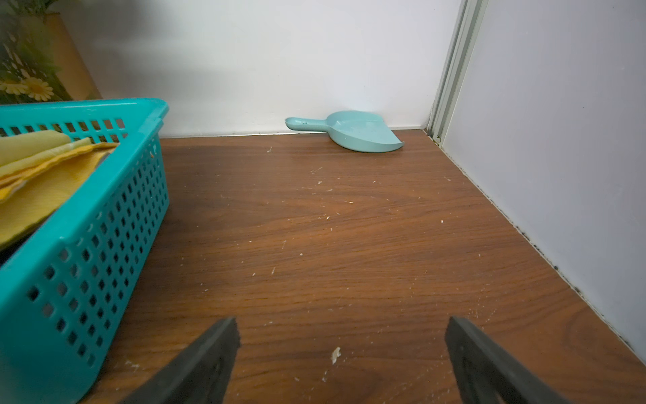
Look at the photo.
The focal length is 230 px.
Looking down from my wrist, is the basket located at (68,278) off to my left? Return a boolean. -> true
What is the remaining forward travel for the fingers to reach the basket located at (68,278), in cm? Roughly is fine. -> approximately 3 cm
